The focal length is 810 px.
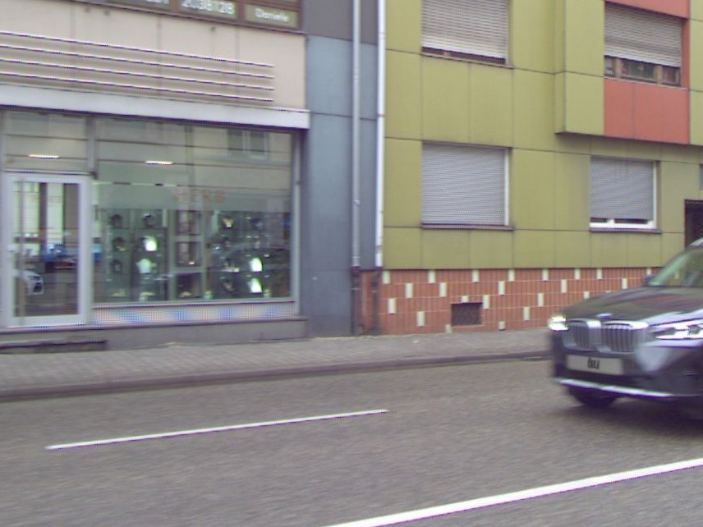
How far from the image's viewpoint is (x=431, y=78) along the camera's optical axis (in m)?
14.7

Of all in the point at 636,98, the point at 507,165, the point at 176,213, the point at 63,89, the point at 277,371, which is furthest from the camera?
the point at 636,98

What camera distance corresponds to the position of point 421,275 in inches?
581

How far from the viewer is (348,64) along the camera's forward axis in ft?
45.3

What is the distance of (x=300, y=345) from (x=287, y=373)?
5.26ft

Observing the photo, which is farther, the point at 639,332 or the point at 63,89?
the point at 63,89

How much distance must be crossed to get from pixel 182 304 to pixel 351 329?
286cm

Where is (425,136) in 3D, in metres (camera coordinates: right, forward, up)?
(1.37, 14.86, 2.26)

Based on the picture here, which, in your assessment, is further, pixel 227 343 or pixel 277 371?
pixel 227 343

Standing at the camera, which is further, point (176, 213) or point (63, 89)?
point (176, 213)

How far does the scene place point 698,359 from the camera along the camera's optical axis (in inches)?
271

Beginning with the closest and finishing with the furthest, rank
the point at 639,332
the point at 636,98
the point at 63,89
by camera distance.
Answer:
the point at 639,332
the point at 63,89
the point at 636,98

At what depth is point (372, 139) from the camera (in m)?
14.1

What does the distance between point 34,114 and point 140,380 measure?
4.56 m

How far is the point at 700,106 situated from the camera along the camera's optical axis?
17.9 meters

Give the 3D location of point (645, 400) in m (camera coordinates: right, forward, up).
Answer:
(2.85, 7.81, -1.27)

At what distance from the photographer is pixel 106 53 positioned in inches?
468

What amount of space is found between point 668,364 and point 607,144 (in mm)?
10555

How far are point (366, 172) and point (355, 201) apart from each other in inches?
21.4

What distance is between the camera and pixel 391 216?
1438 cm

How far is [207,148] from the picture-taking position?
31.0 metres

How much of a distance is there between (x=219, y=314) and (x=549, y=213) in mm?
7141

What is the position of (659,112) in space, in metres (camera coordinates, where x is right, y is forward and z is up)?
(6.67, 17.26, 3.16)
